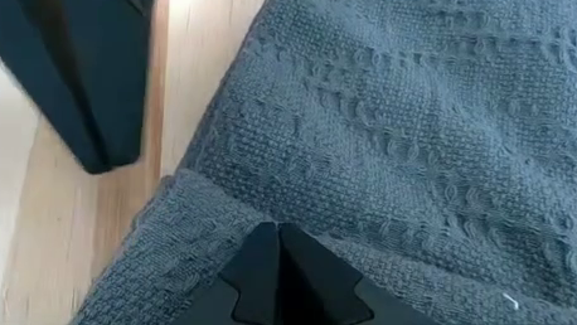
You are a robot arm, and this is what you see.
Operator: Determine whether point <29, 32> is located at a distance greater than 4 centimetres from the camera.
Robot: Yes
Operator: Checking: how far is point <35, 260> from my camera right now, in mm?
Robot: 108 millimetres
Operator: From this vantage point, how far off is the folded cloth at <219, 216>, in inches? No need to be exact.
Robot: 4 inches
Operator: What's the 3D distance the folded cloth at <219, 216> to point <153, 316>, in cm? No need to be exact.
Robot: 3 centimetres
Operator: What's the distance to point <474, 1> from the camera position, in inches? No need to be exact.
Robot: 6 inches
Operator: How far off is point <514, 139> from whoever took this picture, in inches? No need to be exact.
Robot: 6 inches
